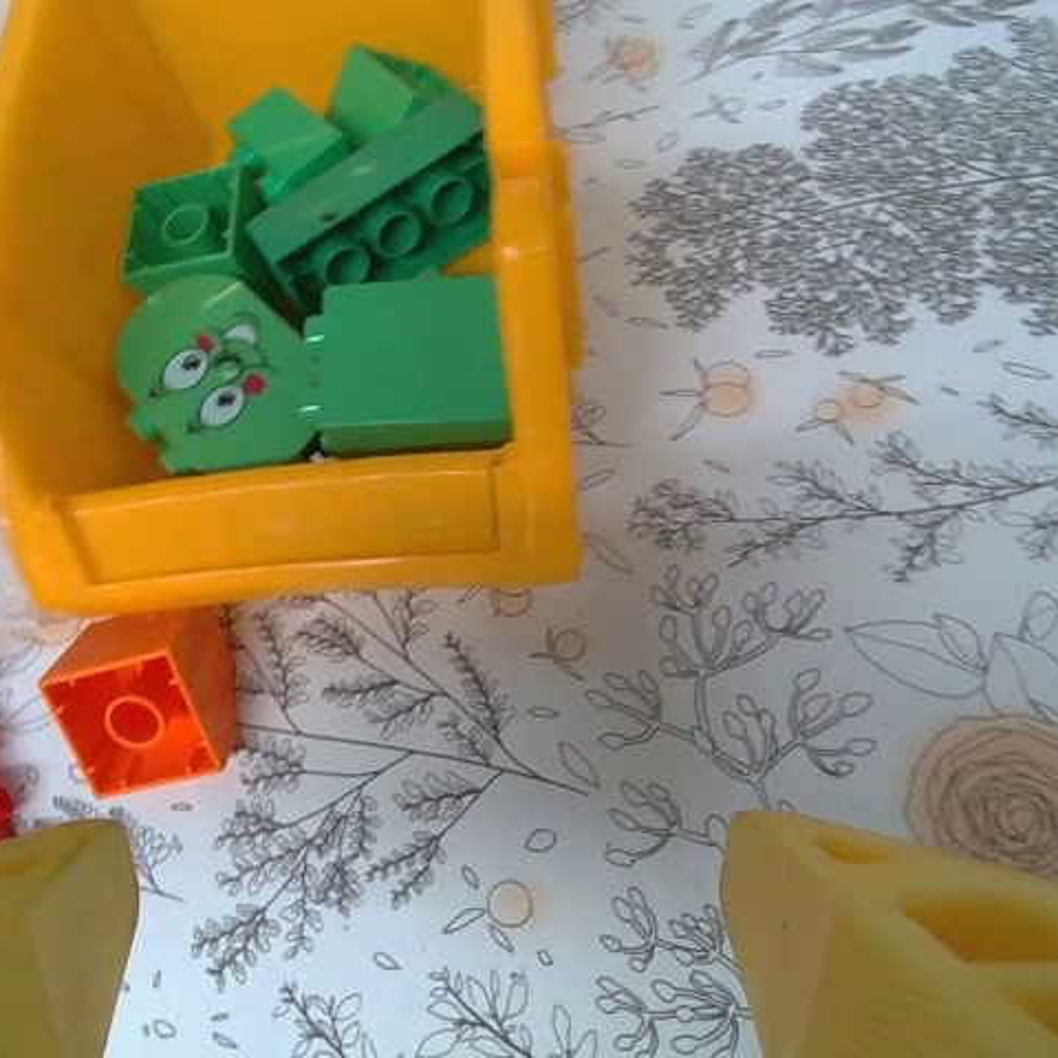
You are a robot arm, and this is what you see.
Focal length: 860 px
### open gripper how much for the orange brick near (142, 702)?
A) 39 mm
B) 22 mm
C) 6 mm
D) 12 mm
A) 39 mm

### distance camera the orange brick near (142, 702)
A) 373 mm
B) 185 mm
B) 185 mm

